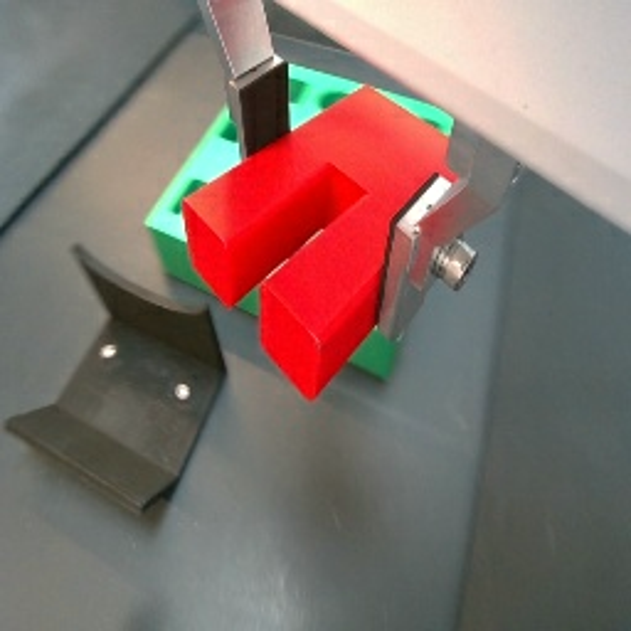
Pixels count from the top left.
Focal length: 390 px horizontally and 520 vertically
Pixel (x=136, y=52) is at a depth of 53cm.
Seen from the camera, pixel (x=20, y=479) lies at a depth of 29cm.
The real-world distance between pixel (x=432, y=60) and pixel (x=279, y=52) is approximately 55cm.
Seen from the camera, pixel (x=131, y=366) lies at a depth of 32cm.
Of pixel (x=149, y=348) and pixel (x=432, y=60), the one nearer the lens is pixel (x=432, y=60).
